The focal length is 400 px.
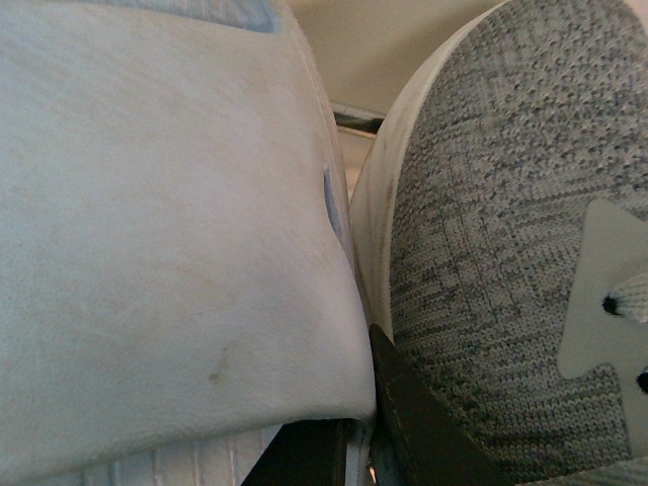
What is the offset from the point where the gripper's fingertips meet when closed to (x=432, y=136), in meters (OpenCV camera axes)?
(0.019, -0.050, 0.000)

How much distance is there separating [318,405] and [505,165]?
0.225 ft

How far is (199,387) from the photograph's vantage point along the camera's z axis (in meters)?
0.06

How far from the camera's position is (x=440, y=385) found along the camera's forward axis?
0.290 ft

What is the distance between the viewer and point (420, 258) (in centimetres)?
9.6

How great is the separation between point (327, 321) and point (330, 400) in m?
0.01

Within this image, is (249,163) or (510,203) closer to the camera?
(249,163)

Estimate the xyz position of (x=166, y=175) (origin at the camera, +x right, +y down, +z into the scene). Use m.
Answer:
(-0.024, -0.011, 0.061)

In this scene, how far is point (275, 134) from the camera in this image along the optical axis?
0.233ft

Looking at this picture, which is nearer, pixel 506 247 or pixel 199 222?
pixel 199 222

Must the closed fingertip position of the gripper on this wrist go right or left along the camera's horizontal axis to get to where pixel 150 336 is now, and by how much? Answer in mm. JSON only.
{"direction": "left", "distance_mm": 33}

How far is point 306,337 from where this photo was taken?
2.59 inches

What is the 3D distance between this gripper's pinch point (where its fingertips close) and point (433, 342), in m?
0.02

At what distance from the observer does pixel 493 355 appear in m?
0.08

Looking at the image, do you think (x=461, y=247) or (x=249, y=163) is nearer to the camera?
(x=249, y=163)

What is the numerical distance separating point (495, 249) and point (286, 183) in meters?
0.05

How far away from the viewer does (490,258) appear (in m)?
0.09

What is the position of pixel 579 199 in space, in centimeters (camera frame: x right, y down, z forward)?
(5.7, -1.1, 8.9)

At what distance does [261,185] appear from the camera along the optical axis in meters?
0.07

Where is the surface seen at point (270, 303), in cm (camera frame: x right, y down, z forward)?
(-0.8, 0.9, 6.3)

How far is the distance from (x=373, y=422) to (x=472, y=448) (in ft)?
0.06

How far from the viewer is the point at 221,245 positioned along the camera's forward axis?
0.06m

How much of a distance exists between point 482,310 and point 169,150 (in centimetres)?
6.9
